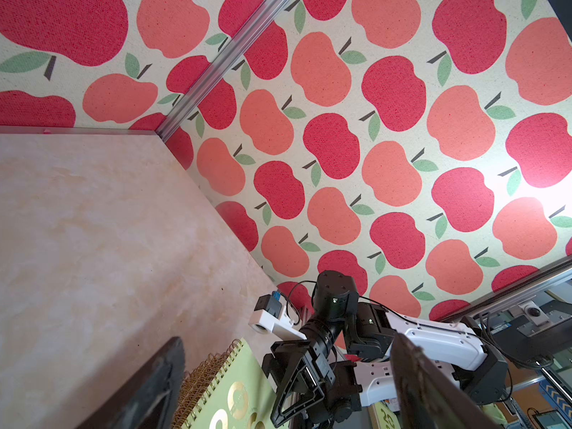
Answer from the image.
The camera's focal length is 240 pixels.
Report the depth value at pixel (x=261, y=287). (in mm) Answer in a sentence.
Its depth is about 709 mm.
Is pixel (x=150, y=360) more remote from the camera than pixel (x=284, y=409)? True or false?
False.
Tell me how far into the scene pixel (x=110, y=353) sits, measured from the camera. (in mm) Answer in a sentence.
It's about 325 mm away.
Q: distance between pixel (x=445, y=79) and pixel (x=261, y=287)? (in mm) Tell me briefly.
About 720 mm, straight-line.
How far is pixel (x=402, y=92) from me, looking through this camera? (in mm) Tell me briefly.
Around 640 mm.
